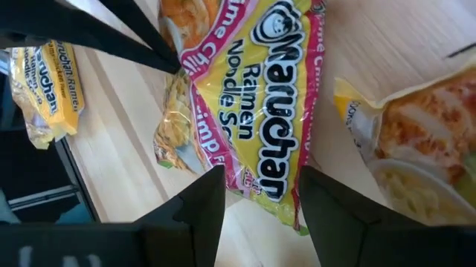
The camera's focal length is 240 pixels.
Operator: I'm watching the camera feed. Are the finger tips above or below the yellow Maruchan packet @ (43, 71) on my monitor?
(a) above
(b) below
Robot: (b) below
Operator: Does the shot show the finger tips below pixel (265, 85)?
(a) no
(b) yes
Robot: (b) yes
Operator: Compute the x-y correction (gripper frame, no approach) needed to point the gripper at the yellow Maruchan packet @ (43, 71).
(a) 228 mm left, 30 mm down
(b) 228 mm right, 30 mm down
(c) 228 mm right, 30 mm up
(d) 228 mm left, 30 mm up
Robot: (d) 228 mm left, 30 mm up
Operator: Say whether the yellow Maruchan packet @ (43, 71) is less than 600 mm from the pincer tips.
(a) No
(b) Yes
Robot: (b) Yes
